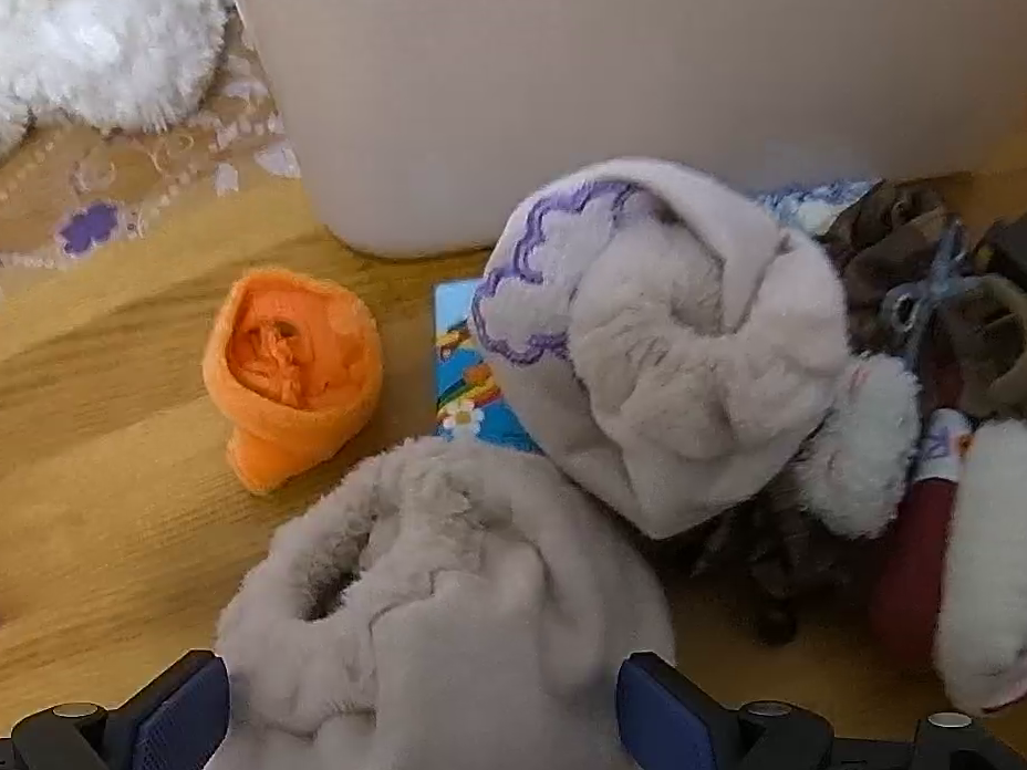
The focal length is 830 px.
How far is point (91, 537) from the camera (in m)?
0.226
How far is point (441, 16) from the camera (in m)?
0.164
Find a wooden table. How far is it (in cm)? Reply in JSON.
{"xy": [7, 498], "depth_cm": 23.5}
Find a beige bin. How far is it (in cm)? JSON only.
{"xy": [651, 66], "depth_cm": 18.6}
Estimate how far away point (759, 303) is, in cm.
13.6
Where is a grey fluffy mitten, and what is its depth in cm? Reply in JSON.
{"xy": [438, 630], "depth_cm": 13.6}
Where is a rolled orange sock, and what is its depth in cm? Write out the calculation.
Position in the image: (296, 383)
Endpoints: (209, 396), (380, 346)
Size in the image = √((380 − 209)² + (396 − 346)²) = 178 px
True size ≈ 4.7 cm
Distance from the camera = focal length × true size ÷ size in the image = 830 × 4.7 ÷ 178 = 21.9 cm
